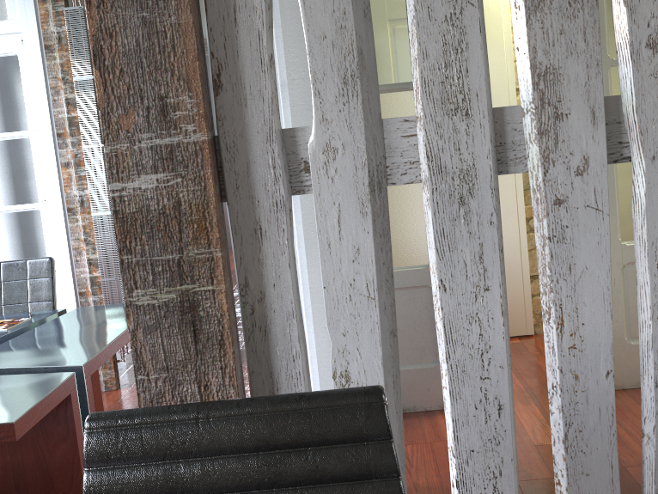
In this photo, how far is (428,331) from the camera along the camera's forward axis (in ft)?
12.3

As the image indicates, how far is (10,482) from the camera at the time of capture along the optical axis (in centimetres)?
276

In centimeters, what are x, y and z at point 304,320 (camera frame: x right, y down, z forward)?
(-5, 16, 168)

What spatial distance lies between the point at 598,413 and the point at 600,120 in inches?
20.7

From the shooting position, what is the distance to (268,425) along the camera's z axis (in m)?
1.04

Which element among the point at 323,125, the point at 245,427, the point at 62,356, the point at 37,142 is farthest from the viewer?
the point at 37,142

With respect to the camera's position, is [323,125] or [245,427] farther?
[323,125]

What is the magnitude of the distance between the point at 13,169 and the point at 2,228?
1.27 ft

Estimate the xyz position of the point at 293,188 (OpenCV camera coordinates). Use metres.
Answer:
(-0.06, -0.10, 1.35)

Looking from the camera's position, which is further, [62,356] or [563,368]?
[62,356]

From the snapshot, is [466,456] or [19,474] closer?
[466,456]

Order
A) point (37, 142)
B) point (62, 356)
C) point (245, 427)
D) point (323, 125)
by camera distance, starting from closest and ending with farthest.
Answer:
point (245, 427) < point (323, 125) < point (62, 356) < point (37, 142)

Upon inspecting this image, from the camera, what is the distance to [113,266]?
180 inches

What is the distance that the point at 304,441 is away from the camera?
1039 mm

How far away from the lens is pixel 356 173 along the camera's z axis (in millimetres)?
1327

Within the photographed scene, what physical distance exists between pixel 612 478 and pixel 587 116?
66 centimetres

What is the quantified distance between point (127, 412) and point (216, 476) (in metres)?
0.15

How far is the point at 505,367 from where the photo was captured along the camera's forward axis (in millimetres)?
1366

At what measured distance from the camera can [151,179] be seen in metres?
1.30

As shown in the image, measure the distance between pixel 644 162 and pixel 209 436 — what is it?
860mm

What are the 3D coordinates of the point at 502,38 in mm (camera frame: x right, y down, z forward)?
(1072, -1293, 4647)

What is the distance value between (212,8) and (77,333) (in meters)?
2.35

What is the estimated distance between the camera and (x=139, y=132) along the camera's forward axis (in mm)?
1286
